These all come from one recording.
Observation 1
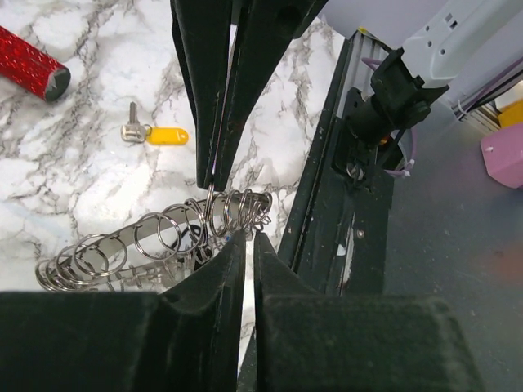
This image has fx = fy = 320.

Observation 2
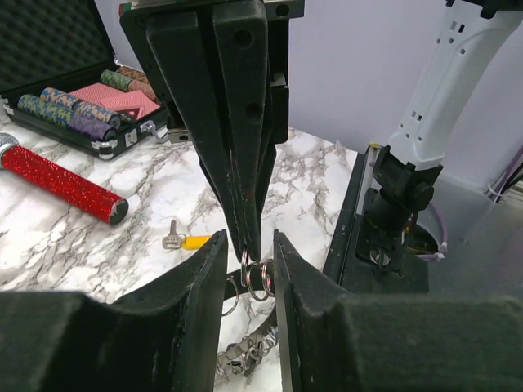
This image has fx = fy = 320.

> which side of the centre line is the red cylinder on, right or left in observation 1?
left
